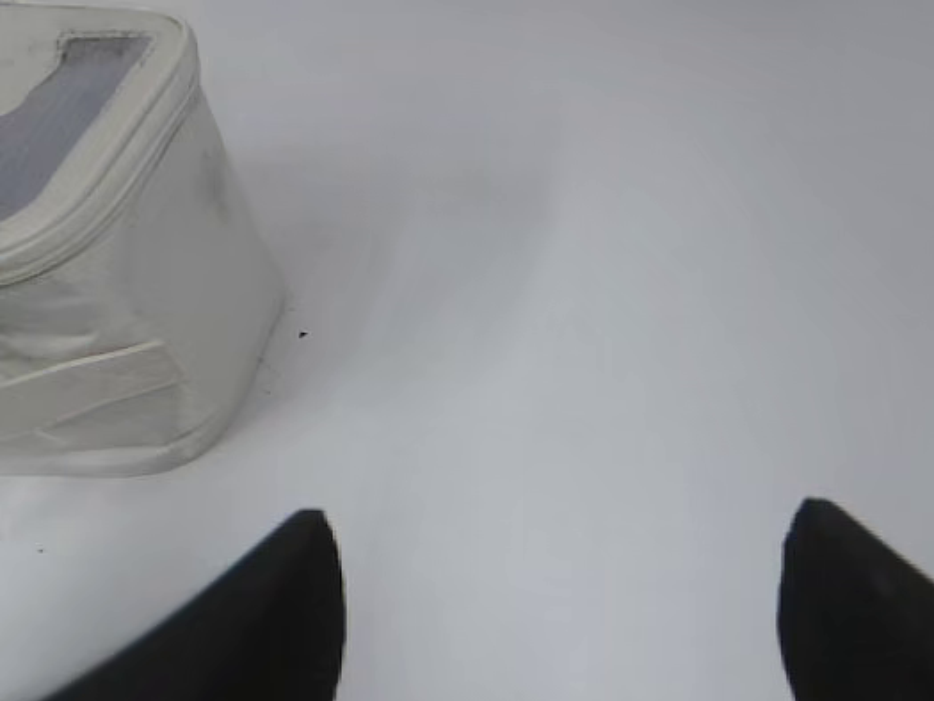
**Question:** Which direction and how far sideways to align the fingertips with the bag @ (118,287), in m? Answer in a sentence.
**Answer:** To line the gripper up with the bag @ (118,287), it needs to move 0.161 m to the left.

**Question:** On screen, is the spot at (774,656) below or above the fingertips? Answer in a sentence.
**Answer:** In the frame, the spot at (774,656) is below the fingertips.

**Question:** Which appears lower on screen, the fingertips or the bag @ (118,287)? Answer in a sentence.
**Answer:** The fingertips are lower in the image.

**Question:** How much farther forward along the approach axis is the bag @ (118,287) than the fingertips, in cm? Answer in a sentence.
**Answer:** Along where the gripper points, the separation between its tips and the bag @ (118,287) is 21.6 cm.

